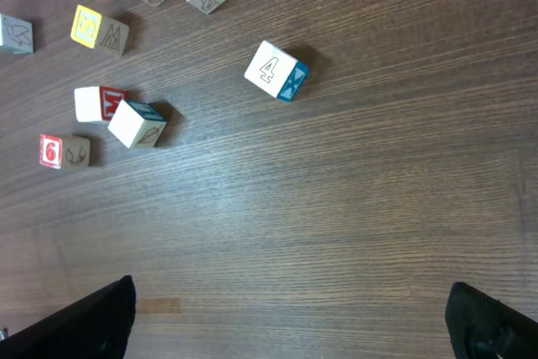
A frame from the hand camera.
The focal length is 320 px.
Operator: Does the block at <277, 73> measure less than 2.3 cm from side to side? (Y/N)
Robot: N
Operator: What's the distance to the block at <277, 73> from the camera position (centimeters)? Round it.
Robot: 23
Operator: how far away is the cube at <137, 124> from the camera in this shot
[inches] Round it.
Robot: 11
